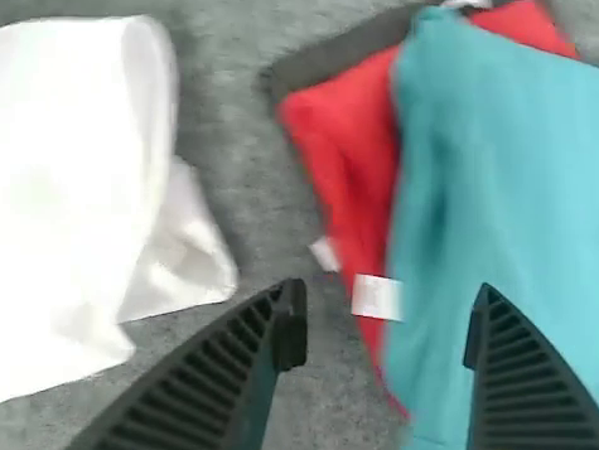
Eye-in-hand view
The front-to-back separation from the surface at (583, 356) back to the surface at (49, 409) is six centimetres.
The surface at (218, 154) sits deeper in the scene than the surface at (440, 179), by seven centimetres.
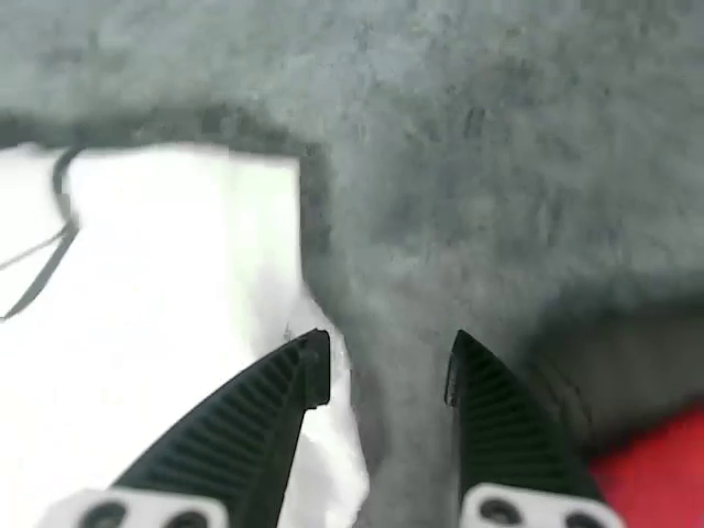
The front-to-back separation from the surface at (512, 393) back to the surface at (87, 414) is seven centimetres.
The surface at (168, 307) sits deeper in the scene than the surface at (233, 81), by three centimetres.
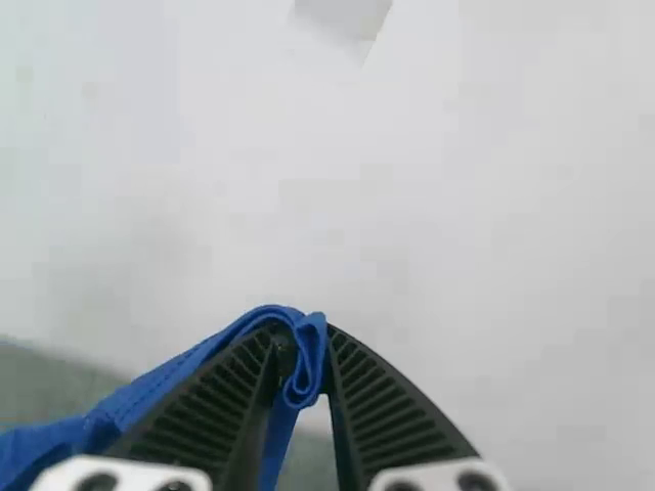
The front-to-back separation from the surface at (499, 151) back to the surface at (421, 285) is six centimetres.
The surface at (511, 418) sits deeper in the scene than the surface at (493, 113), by thirteen centimetres.
